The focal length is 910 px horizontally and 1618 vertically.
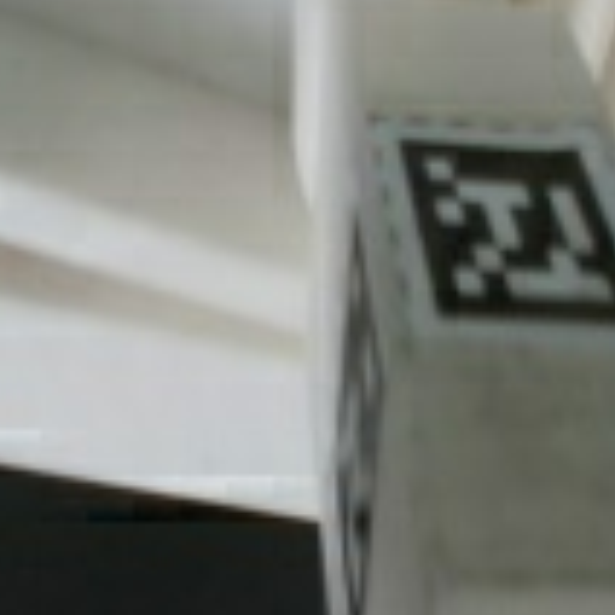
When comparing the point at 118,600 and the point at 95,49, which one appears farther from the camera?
the point at 118,600

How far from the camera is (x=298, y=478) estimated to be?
16.0cm

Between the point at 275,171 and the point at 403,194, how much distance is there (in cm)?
6.6

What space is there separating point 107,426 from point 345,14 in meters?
0.065

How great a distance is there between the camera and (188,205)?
0.485 feet

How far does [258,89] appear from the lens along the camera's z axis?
162 mm

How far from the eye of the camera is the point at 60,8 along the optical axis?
6.18 inches

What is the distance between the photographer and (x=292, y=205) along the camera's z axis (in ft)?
0.500

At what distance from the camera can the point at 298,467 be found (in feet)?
0.521

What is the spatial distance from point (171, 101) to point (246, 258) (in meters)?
0.025

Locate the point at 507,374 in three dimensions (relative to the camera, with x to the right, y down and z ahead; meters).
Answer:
(0.017, 0.003, 0.077)

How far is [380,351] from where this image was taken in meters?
0.081

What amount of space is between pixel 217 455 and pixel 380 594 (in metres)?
0.090

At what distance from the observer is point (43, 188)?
14.3cm

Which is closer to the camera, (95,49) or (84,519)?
(95,49)

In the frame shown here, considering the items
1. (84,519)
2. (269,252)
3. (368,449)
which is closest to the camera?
(368,449)

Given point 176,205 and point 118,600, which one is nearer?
point 176,205

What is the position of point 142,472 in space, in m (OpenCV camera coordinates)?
(-0.028, 0.016, 0.159)

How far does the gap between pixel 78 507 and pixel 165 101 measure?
0.064 m

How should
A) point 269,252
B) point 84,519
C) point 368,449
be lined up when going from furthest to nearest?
point 84,519 > point 269,252 > point 368,449

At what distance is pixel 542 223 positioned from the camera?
0.090 m

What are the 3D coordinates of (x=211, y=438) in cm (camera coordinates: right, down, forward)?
(-1.6, 1.3, 15.7)
